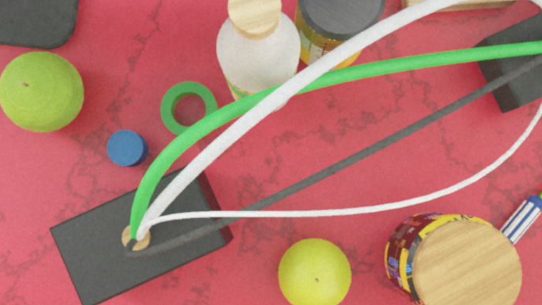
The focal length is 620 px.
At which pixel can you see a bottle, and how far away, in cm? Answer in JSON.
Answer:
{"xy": [256, 41], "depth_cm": 36.9}

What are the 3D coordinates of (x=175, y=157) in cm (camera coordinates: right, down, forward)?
(-6.3, 0.3, 41.0)

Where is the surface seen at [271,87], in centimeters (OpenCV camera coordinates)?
(0.0, -4.5, 42.3)

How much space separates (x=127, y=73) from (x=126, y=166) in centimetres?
9.0

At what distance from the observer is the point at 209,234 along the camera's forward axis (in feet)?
1.556

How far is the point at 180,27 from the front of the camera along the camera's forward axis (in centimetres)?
58.2

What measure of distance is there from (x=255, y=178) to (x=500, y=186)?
22.6cm

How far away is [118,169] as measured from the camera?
57.3 centimetres

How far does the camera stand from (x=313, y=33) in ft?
1.536

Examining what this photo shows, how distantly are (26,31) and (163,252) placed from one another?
0.258 m

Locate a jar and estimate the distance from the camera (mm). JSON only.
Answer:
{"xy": [454, 267], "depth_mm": 452}

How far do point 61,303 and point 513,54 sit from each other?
452mm

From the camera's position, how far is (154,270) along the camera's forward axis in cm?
47.2

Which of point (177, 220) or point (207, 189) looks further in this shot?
point (207, 189)

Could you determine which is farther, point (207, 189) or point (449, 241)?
point (207, 189)

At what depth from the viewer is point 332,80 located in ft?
1.440

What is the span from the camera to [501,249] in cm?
45.3

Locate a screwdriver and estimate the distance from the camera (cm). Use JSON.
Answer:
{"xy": [537, 201], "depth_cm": 55.4}

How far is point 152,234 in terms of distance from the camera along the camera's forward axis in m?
0.474
